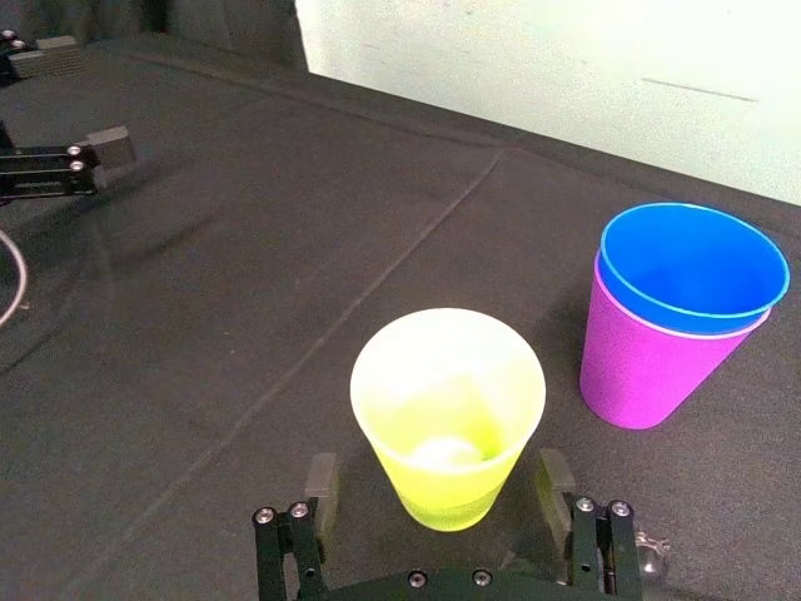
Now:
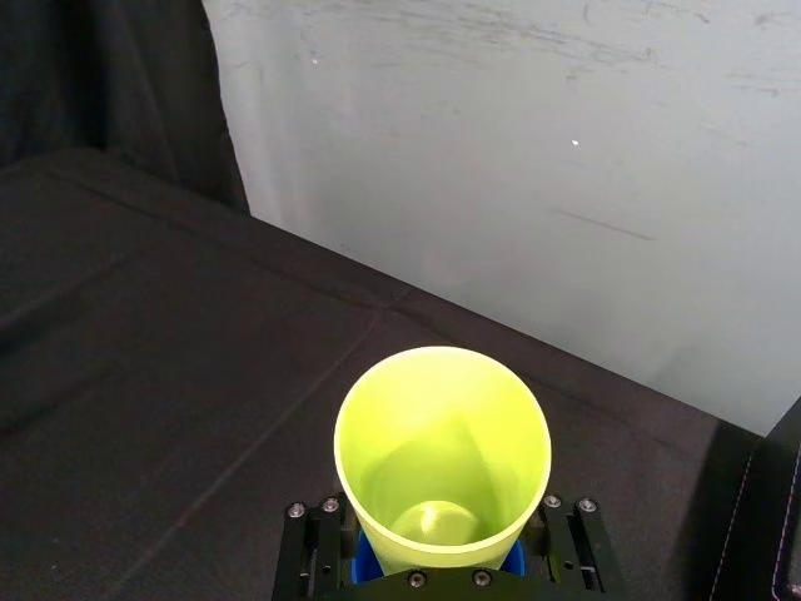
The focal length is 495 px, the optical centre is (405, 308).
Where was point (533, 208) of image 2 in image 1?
[623, 80]
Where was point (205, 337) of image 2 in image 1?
[327, 176]
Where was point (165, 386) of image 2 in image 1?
[298, 215]
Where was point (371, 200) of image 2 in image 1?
[439, 93]
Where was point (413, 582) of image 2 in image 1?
on the gripper
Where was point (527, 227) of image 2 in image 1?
[614, 103]
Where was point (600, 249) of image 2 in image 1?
[695, 119]
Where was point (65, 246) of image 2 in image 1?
[161, 111]
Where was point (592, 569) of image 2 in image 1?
on the gripper
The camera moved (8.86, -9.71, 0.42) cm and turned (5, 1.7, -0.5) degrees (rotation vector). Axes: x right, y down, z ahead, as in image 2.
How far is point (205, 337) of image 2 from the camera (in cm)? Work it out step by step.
In image 1: (327, 176)
Lens distortion: small
Corrected for the turn = (327, 176) rotated by (-5, -1.7, 0.5) degrees = (314, 220)
Disparity in y = 220 - 337 = -117 px
Pixels from centre = 220 - 308 = -88 px
Depth = (focal length × move down - pixels from centre × move ahead) / disparity = (495 × (-9.71) - (-88) × 0.42) / (-117) = (-4806.45 - (-36.96)) / (-117) = -4769.49 / (-117) = 40.8 cm
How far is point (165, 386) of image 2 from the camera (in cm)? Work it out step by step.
In image 1: (298, 215)
Lens distortion: small
Corrected for the turn = (298, 215) rotated by (-5, -1.7, 0.5) degrees = (285, 258)
Disparity in y = 258 - 386 = -128 px
Pixels from centre = 258 - 308 = -50 px
Depth = (focal length × move down - pixels from centre × move ahead) / disparity = (495 × (-9.71) - (-50) × 0.42) / (-128) = (-4806.45 - (-21)) / (-128) = -4785.45 / (-128) = 37.4 cm
